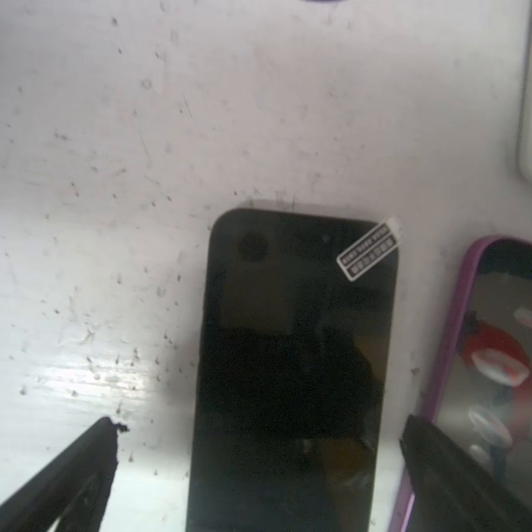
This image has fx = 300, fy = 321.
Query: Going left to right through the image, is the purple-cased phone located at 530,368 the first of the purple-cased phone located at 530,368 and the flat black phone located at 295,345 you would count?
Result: No.
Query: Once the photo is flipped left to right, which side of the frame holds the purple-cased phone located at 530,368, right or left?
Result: Left.
